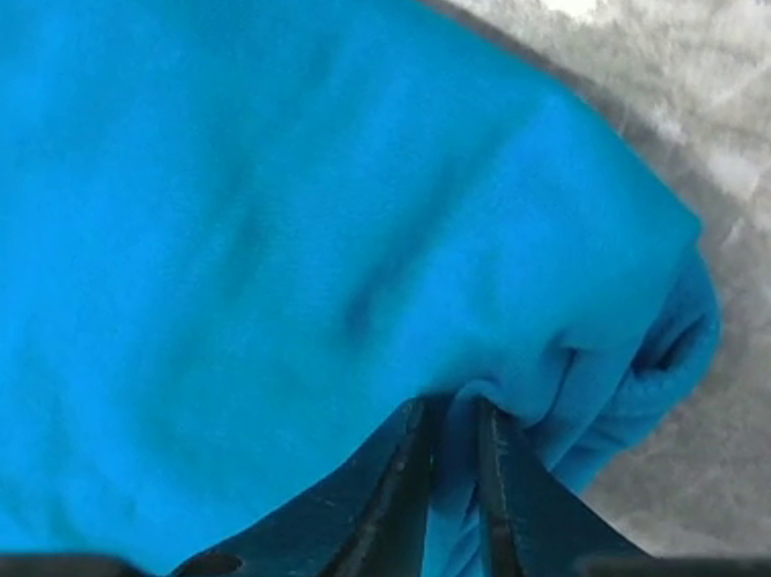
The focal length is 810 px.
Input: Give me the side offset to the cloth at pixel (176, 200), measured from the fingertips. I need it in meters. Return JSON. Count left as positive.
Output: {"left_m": 0.050}
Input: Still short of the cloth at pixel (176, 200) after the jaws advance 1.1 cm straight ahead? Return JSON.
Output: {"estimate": true}
